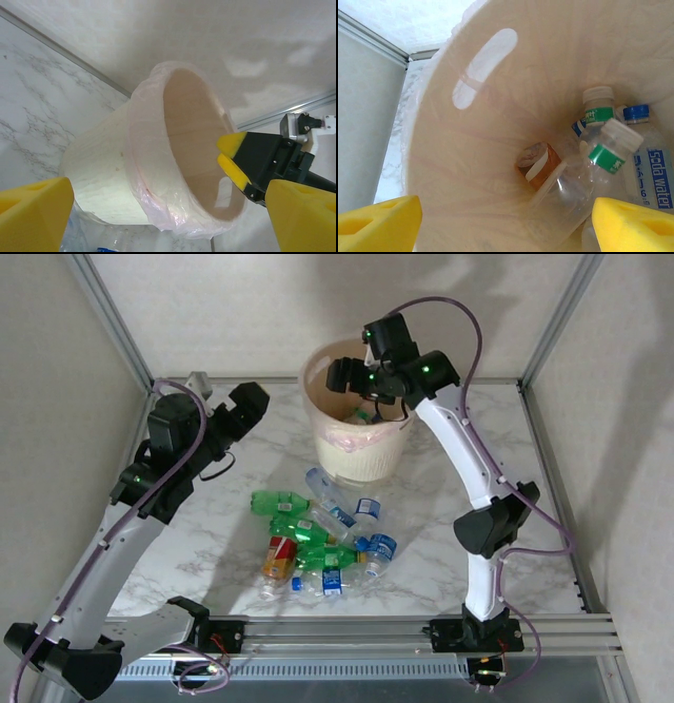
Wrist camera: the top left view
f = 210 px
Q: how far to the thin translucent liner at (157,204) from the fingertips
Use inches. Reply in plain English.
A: From the fingertips, the distance to the thin translucent liner at (157,204) comes to 6.9 in.
